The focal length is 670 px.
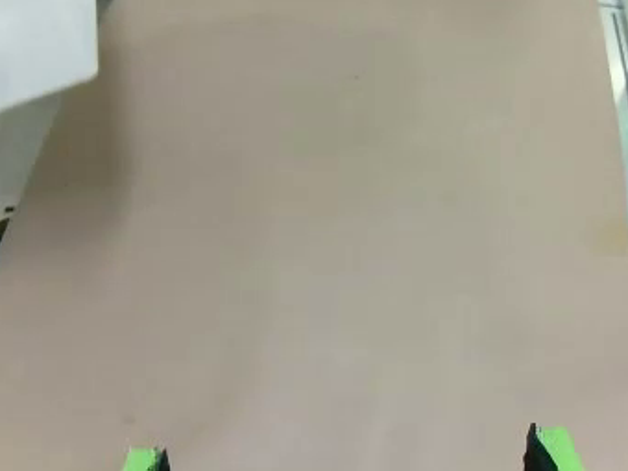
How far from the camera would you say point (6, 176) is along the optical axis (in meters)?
1.897

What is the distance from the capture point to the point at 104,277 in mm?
601

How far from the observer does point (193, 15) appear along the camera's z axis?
2.544 feet

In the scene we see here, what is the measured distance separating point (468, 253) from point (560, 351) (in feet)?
0.388

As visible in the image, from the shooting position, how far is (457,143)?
2.111 feet

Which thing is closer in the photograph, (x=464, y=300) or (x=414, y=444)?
(x=414, y=444)

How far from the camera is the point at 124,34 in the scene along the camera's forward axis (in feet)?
2.535

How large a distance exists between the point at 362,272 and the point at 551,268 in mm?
167

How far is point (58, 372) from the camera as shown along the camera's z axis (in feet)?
1.821

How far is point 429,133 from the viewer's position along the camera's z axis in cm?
65.2

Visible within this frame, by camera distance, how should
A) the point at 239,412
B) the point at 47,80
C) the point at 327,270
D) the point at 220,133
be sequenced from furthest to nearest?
the point at 220,133, the point at 327,270, the point at 239,412, the point at 47,80

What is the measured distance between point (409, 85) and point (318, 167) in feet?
0.455

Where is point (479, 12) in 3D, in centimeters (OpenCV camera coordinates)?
(19.4, -26.1, 73.8)

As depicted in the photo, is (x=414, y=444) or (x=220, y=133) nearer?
(x=414, y=444)

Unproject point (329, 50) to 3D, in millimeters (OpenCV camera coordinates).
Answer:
(18, -204, 722)

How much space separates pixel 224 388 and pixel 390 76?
1.210 ft

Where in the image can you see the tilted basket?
[0, 24]

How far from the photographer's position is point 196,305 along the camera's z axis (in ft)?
1.894
